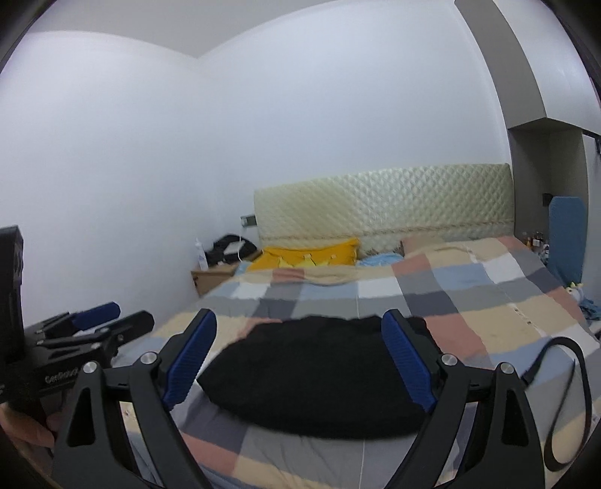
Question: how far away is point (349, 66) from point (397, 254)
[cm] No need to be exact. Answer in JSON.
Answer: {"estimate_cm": 125}

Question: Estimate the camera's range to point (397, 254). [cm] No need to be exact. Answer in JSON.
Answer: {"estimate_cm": 121}

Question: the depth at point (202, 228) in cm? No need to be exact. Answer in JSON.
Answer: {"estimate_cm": 174}

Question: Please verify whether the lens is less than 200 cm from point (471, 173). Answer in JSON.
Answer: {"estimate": true}

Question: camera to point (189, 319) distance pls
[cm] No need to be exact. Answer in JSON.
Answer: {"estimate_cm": 93}

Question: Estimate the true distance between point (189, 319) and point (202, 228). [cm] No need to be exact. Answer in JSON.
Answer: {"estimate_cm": 98}

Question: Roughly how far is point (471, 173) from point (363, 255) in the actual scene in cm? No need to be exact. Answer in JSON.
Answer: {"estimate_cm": 85}

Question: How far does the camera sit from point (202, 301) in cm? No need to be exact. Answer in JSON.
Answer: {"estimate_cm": 110}

